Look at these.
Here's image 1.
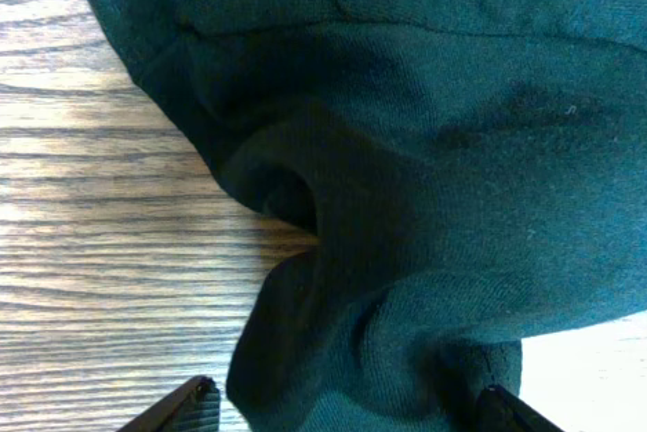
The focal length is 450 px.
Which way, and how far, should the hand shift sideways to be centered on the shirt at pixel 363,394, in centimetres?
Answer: 0.4 centimetres to the right
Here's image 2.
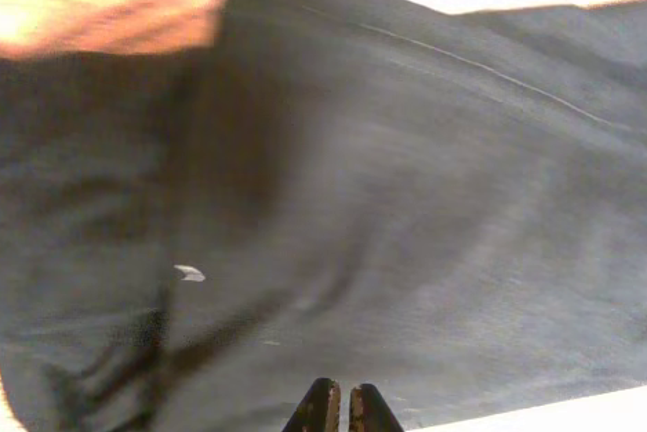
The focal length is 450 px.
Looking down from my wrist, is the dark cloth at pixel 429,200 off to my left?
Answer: no
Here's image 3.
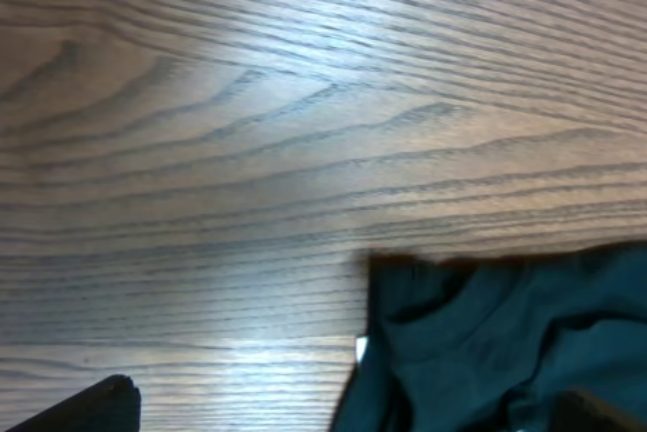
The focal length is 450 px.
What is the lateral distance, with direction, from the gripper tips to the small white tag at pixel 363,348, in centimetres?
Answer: 0.8 centimetres to the right
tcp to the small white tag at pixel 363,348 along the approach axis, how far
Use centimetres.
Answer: 11.7 centimetres
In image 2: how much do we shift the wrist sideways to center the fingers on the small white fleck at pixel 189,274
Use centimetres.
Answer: 4.7 centimetres to the left
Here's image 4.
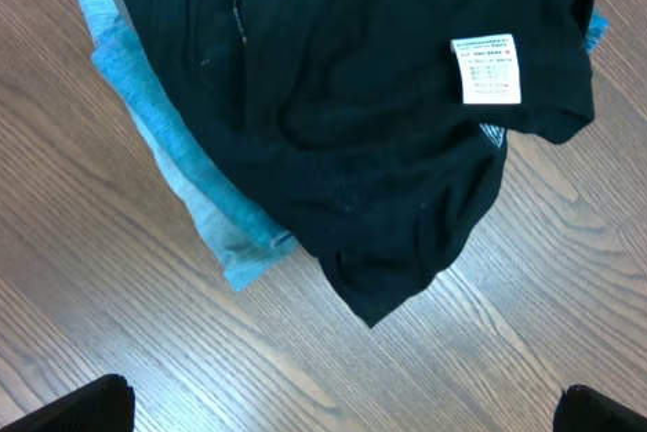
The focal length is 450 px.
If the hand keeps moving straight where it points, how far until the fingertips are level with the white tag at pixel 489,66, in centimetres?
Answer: 12.9 centimetres
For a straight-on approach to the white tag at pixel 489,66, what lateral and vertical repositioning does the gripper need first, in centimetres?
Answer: 5.9 centimetres to the right, 5.6 centimetres up
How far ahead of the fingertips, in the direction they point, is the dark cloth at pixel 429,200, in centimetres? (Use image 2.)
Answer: 6.2 centimetres
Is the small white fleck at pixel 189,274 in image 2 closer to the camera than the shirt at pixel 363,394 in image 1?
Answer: no
